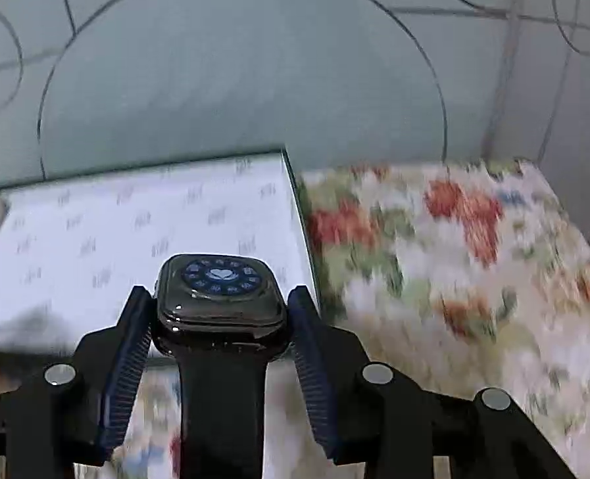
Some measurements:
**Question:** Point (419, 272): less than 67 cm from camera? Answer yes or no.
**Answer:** yes

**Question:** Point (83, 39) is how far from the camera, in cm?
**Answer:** 31.8 cm

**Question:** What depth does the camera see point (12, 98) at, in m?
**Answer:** 0.346 m

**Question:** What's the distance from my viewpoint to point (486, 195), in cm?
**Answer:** 38.5 cm

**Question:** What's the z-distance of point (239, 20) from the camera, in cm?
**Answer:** 33.2 cm

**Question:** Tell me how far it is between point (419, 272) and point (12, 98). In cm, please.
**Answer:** 44.9 cm

